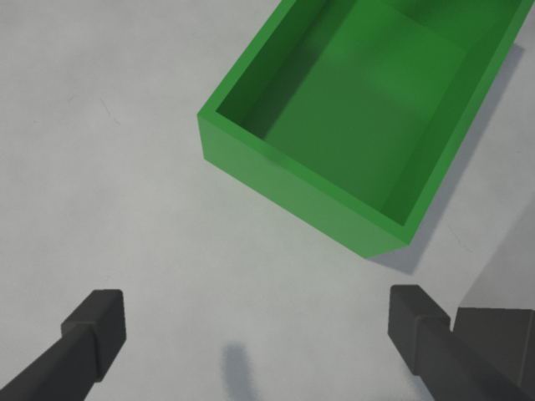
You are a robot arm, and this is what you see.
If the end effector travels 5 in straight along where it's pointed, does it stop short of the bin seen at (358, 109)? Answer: yes
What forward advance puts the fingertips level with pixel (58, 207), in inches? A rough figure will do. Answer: approx. 6 in
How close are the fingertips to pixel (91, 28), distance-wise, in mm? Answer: approx. 273 mm
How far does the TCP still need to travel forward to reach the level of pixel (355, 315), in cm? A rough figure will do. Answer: approx. 13 cm
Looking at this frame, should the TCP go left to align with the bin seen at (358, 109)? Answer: no
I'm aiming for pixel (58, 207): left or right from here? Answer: left
